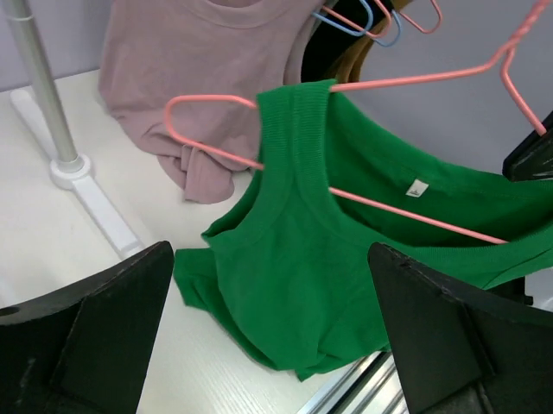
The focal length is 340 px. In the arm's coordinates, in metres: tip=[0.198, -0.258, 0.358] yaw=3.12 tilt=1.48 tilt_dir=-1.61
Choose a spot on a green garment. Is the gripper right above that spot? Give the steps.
Green garment: pixel (282, 278)
Going straight down, the gripper lands at: (209, 375)
Gap right in the image ≈ 0.051 m
Gap up in the image ≈ 0.067 m
Image right, in the arm's axes = (cos(yaw), sin(yaw)) = (cos(3.12), sin(3.12)) = (-1.000, 0.022)
Image up, in the arm's axes = (-sin(yaw), cos(yaw)) = (-0.022, -1.000)
Move = gap right × image right + gap up × image up = 0.051 × (-1.000, 0.022) + 0.067 × (-0.022, -1.000) = (-0.052, -0.066) m
New position = tip + move = (0.198, -0.258) + (-0.052, -0.066) = (0.146, -0.324) m
Length of the move = √((-0.052)² + (-0.066)²) = 0.084 m
Lined up (within 0.02 m)? 0.084 ≥ 0.02, so no
